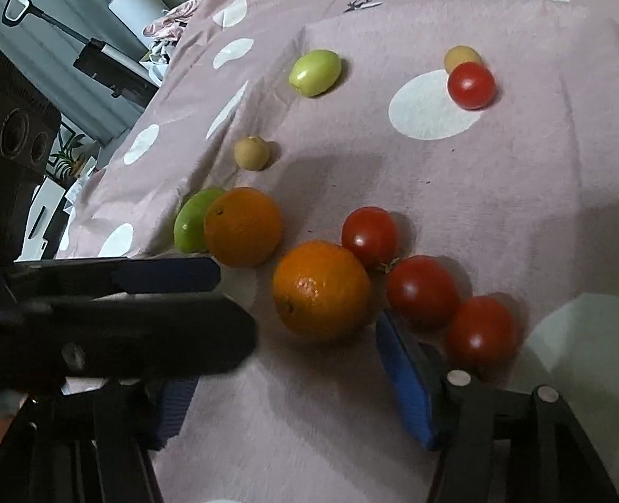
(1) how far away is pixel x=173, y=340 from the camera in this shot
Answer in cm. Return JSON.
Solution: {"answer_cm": 6.1}
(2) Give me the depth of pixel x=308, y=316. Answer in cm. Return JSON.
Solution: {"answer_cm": 12.5}
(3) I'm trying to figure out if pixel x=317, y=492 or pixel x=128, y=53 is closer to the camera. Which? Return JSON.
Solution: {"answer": "pixel x=317, y=492"}
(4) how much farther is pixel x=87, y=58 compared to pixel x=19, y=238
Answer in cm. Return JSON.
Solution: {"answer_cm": 80.1}
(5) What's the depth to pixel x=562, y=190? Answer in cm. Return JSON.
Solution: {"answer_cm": 11.1}
